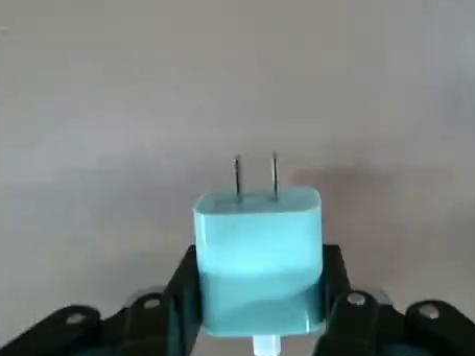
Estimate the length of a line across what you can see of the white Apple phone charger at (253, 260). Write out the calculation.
Real size ~ 4.0 cm
Edges: (198, 262), (322, 259)
Size in pixels = sqrt((322 - 198)**2 + (262 - 259)**2) = 124 px
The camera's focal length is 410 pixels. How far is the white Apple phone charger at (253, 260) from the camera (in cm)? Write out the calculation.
Distance from the camera = focal length * real size / size in pixels = 410 * 4.0 / 124 = 13.2 cm
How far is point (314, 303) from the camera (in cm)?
12.9
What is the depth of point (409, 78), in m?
0.188
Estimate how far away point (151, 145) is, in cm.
20.7
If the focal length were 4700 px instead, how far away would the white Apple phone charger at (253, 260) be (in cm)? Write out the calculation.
Distance from the camera = focal length * real size / size in pixels = 4700 * 4.0 / 124 = 151.6 cm
